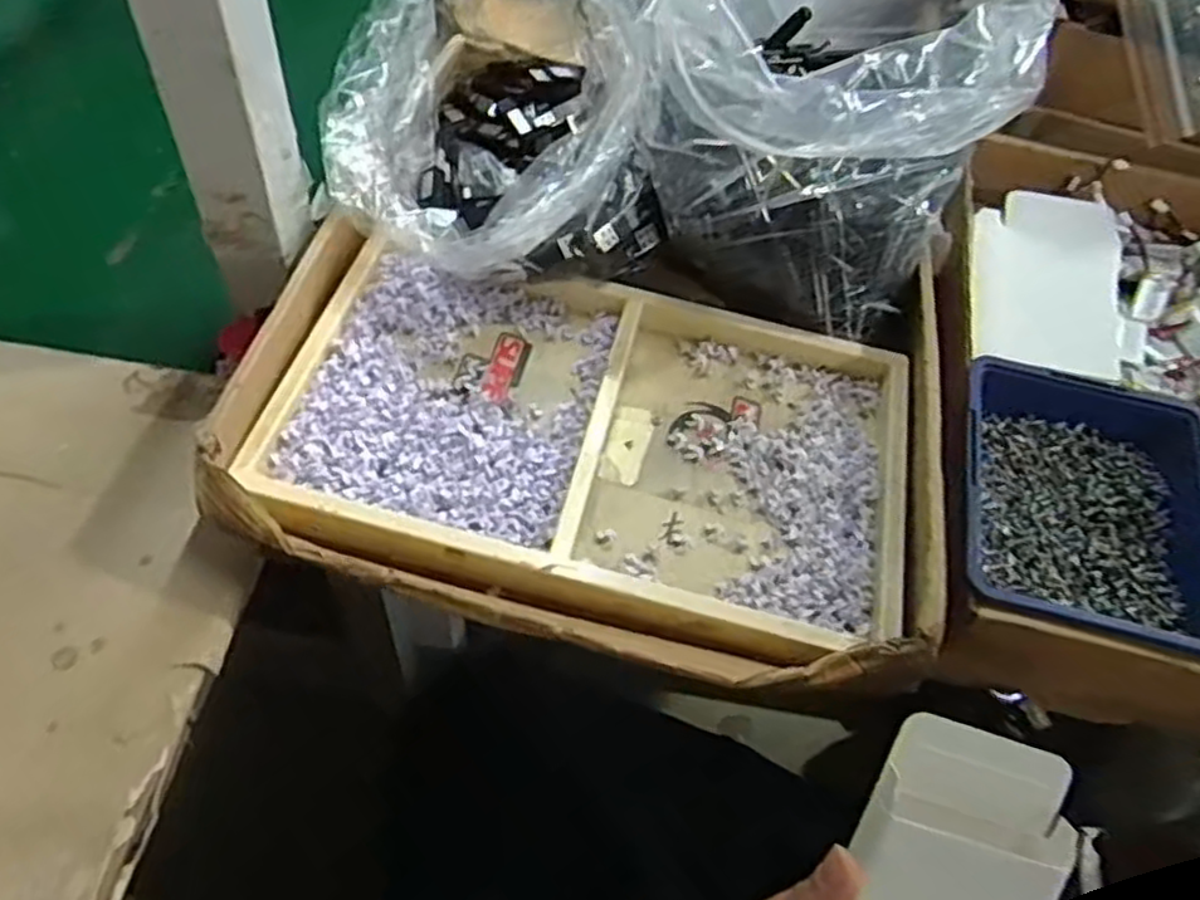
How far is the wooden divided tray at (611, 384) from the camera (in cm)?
45.9
